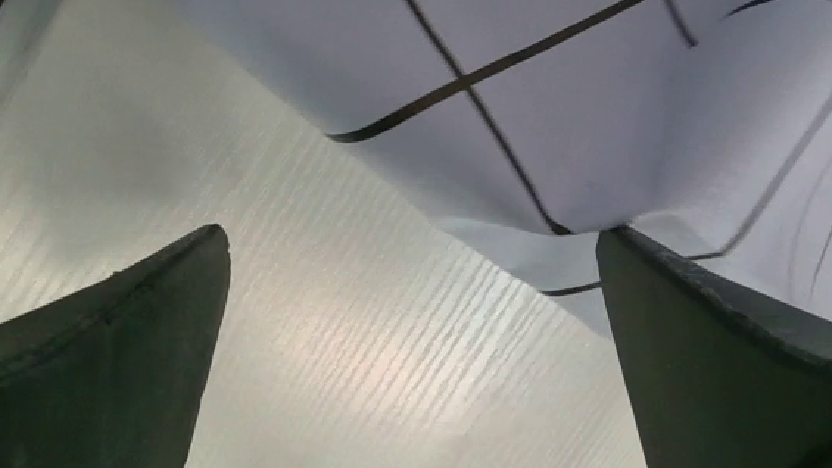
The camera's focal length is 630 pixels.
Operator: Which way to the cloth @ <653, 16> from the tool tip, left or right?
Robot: The answer is right.
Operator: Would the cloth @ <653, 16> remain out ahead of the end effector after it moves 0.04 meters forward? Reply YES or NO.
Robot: YES.
